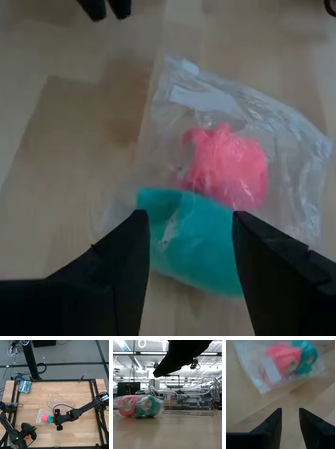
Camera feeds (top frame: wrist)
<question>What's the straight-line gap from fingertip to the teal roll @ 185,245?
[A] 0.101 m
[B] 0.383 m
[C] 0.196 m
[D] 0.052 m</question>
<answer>[D] 0.052 m</answer>
